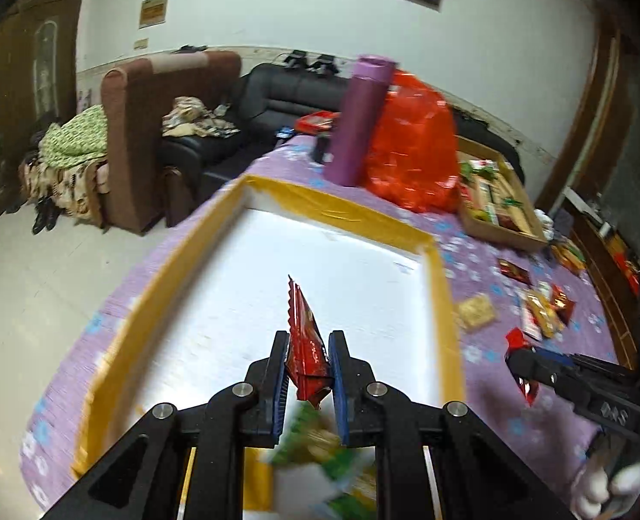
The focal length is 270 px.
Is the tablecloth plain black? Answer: No, the tablecloth is purple with a floral pattern.
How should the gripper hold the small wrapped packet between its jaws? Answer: Grip it lightly so the wrapper and its contents are not crushed.
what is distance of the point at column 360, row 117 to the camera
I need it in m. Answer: ~0.347 m.
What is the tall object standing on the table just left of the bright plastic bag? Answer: A purple bottle
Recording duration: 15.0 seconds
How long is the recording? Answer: The recording is 15.0 seconds long.
